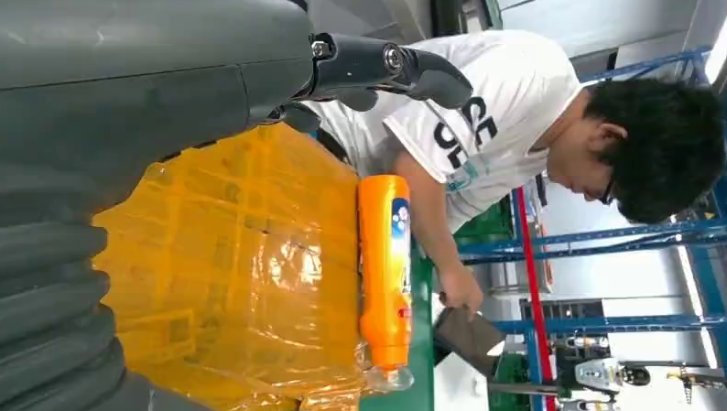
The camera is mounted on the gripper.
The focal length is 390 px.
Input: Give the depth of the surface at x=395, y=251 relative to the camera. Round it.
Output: 54 centimetres
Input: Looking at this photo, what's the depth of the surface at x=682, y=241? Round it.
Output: 246 centimetres
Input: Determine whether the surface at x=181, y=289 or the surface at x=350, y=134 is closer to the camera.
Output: The surface at x=181, y=289
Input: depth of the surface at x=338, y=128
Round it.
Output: 70 centimetres
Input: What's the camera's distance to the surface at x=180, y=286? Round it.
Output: 31 centimetres
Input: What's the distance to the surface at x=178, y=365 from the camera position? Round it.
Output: 30 centimetres
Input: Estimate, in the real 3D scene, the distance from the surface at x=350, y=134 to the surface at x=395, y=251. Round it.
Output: 26 centimetres
